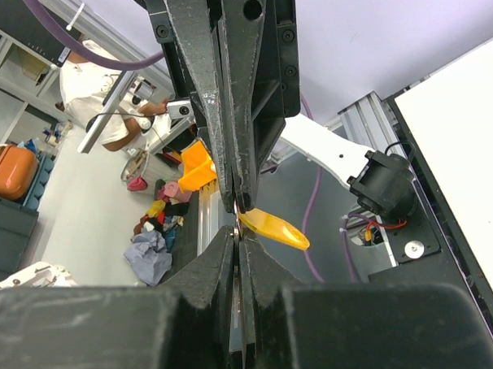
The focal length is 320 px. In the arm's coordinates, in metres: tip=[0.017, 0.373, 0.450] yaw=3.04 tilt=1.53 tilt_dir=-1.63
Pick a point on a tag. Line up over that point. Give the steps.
Tag: pixel (274, 229)
Where the gripper would land: (474, 357)
Gap right in the image ≈ 0.017 m (measured in the arm's xy plane; from this camera angle, the point appears left of the landing spot)
Gap up in the image ≈ -0.002 m
Image right, in the arm's axes = (cos(yaw), sin(yaw)) = (cos(3.04), sin(3.04)) = (-0.995, 0.101)
Image up, in the arm's axes = (-sin(yaw), cos(yaw)) = (-0.101, -0.995)
Move = gap right · image right + gap up · image up = 0.017 · (-0.995, 0.101) + (-0.002) · (-0.101, -0.995) = (-0.017, 0.004) m
New position = tip + move = (0.017, 0.373) + (-0.017, 0.004) = (0.000, 0.377) m
Distance to move = √((-0.017)² + 0.004²) = 0.017 m
Already lined up (within 0.02 m)? 0.017 < 0.02, so yes
